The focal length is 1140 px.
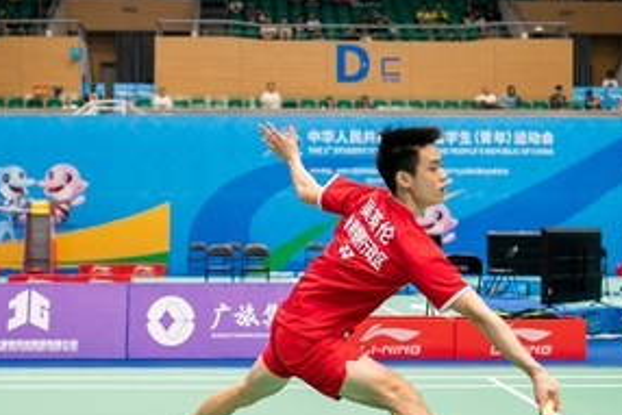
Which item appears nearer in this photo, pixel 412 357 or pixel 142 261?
pixel 412 357

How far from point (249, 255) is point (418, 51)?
11832 millimetres

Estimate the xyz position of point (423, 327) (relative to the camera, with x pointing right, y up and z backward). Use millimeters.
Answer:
(1314, -1399, -13358)

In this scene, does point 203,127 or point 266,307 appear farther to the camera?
point 203,127

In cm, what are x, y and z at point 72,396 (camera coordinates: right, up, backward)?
(-215, -171, -1073)

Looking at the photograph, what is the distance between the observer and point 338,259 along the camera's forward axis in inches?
236

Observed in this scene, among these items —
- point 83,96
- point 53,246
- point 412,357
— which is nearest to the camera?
point 412,357

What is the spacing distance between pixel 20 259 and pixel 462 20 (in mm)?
15857

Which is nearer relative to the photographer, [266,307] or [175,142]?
[266,307]

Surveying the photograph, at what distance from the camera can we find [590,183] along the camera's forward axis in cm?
2875

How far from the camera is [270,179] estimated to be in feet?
95.5

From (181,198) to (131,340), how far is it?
52.2 feet

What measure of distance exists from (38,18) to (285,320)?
3309cm

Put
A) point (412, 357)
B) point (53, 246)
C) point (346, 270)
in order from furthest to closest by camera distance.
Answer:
1. point (53, 246)
2. point (412, 357)
3. point (346, 270)

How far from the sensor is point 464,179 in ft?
95.5

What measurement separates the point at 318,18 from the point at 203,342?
24495mm

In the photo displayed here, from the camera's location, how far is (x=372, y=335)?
13.3m

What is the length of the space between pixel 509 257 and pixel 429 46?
13768 mm

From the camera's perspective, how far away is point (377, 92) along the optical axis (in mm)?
33089

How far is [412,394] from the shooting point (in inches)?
228

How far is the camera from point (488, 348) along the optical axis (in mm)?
13244

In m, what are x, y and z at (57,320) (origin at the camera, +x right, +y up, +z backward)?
(-2.88, -1.29, -13.52)

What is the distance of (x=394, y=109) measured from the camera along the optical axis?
101 ft
